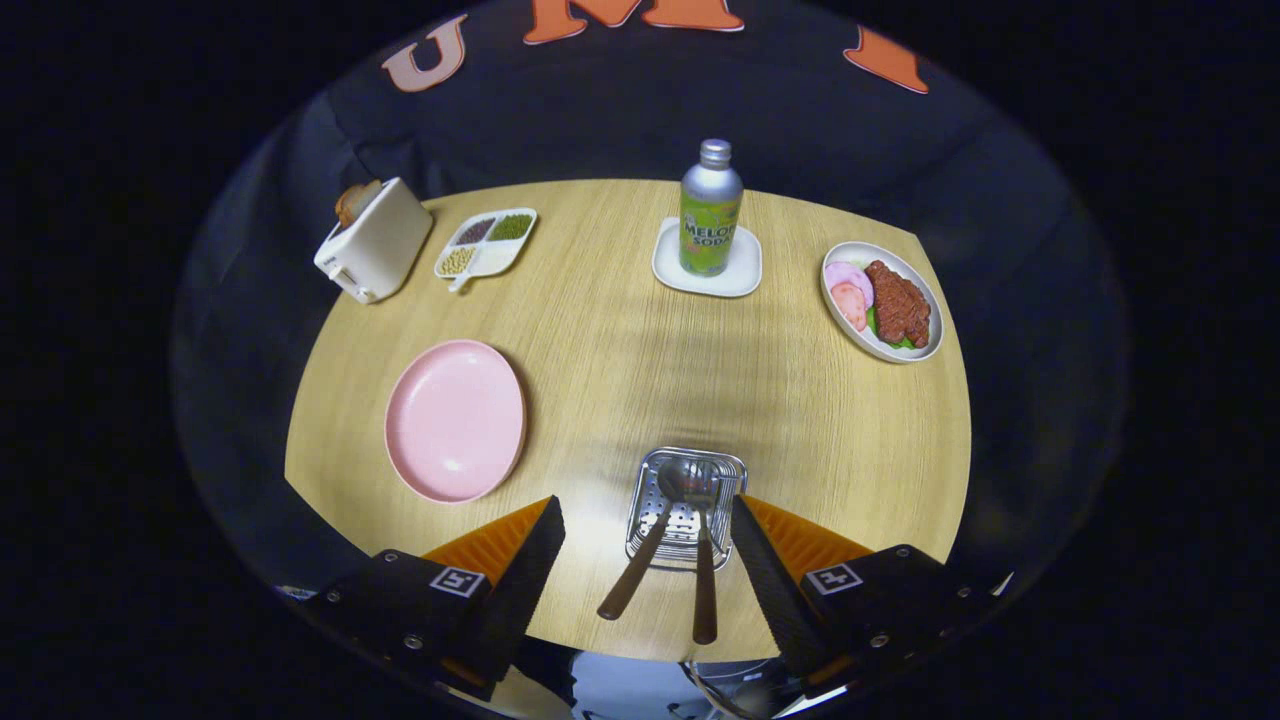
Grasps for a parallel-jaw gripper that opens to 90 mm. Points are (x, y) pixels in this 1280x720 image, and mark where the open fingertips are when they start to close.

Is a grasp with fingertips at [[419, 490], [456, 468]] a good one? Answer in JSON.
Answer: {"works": false, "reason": "off_balance"}

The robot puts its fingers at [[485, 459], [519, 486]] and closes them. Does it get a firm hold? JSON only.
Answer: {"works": true}

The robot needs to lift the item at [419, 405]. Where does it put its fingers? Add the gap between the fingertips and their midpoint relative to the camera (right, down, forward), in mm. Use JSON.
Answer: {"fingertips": [[431, 503], [443, 456]], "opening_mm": 68, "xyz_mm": [-235, 137, 292]}

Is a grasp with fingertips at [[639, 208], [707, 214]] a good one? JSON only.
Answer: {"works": false, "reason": "slips"}

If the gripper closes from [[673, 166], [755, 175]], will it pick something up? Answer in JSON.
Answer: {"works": true}

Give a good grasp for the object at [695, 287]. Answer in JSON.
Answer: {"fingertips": [[679, 161], [750, 169]]}

